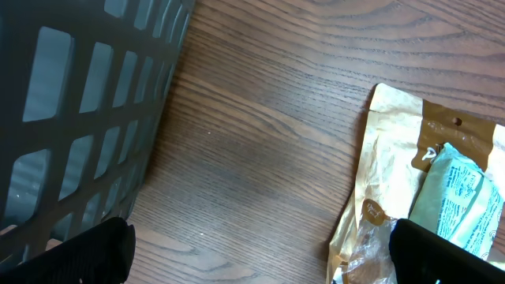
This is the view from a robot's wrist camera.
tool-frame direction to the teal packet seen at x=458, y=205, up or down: down
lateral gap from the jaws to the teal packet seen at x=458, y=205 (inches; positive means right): 6
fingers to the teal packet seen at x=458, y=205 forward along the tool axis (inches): 3
